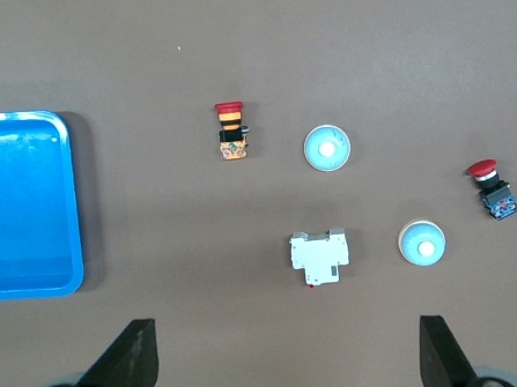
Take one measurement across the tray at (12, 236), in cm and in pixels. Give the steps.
Physical span: about 26.3 cm
Edge pixels: (4, 113), (14, 298)
Apparent span = sqrt((14 - 4)^2 + (298 - 113)^2) = 185 px
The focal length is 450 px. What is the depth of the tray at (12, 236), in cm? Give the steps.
Depth = focal length * physical span / apparent span = 450 * 26.3 / 185 = 64.0 cm
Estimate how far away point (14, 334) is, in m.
0.668
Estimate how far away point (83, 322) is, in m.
0.664
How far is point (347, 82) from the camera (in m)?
0.623
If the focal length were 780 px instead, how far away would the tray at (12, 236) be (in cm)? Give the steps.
Depth = focal length * physical span / apparent span = 780 * 26.3 / 185 = 110.9 cm
